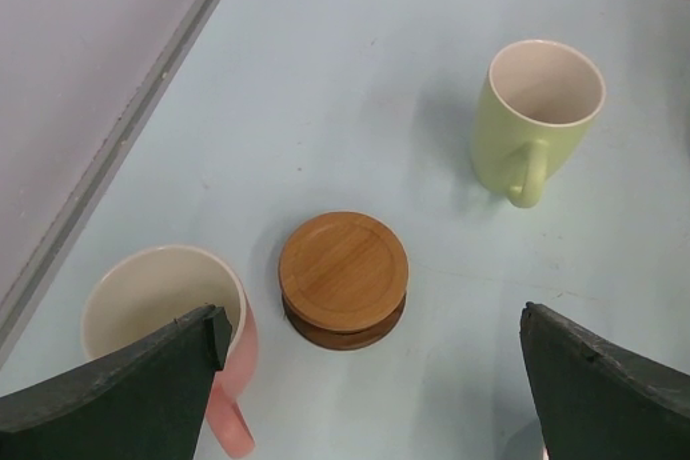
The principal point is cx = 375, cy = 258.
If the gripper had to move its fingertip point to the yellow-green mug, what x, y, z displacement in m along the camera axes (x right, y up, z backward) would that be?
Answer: (0.132, 0.142, -0.257)
